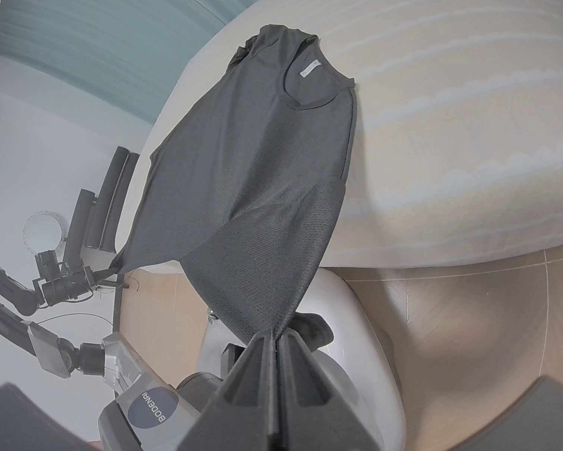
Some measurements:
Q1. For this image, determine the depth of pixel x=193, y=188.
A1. roughly 311 millimeters

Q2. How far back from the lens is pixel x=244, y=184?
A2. roughly 211 millimeters

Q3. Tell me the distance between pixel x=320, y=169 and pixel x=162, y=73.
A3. roughly 2373 millimeters

